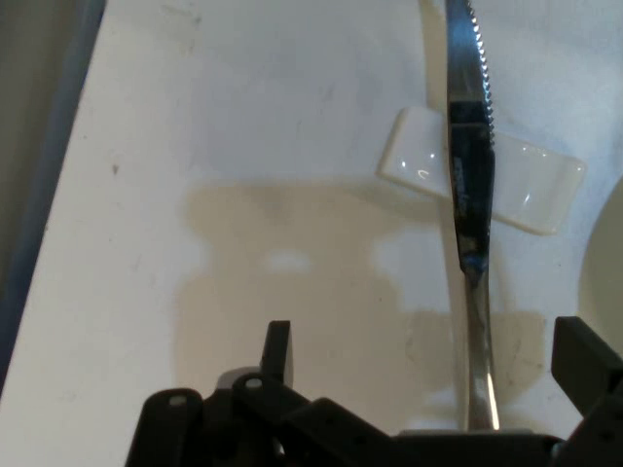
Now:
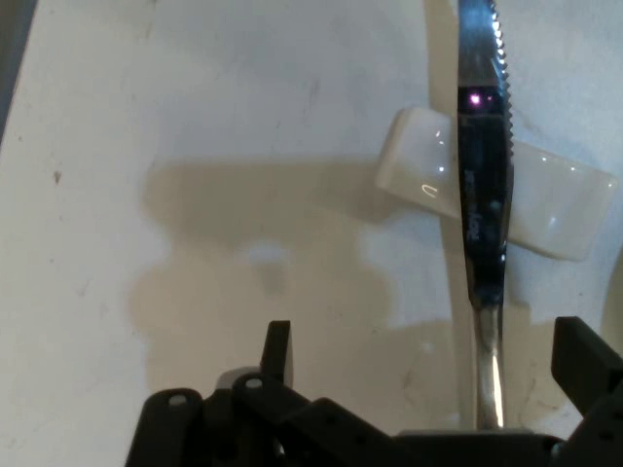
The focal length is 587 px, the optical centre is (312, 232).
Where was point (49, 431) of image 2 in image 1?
[105, 386]
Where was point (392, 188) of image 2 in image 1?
[394, 174]
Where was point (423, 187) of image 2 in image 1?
[419, 172]
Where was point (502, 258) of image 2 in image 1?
[487, 234]
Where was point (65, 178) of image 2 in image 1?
[122, 170]
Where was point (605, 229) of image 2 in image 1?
[579, 208]
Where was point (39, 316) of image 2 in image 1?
[98, 287]
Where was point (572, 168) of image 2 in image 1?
[546, 155]
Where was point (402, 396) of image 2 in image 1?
[405, 355]
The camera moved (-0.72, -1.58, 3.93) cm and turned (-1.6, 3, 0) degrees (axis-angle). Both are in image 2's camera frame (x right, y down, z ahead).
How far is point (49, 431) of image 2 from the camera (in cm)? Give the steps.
In image 1: (105, 386)
Lens distortion: small
Corrected for the turn = (105, 386) rotated by (1.6, -3, 0) degrees = (71, 372)
Disparity in y = 372 - 431 = -59 px
Pixels from centre = 372 - 232 = 140 px
Depth = (focal length * move down - pixels from centre * move ahead) / disparity = (587 * (-1.58) - 140 * 3.93) / (-59) = (-927.46 - 550.2) / (-59) = -1477.66 / (-59) = 25.0 cm
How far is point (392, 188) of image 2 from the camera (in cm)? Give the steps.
In image 1: (394, 174)
Lens distortion: small
Corrected for the turn = (394, 174) rotated by (1.6, -3, 0) degrees = (363, 158)
Disparity in y = 158 - 188 = -30 px
Pixels from centre = 158 - 232 = -74 px
Depth = (focal length * move down - pixels from centre * move ahead) / disparity = (587 * (-1.58) - (-74) * 3.93) / (-30) = (-927.46 - (-290.82)) / (-30) = -636.64 / (-30) = 21.2 cm
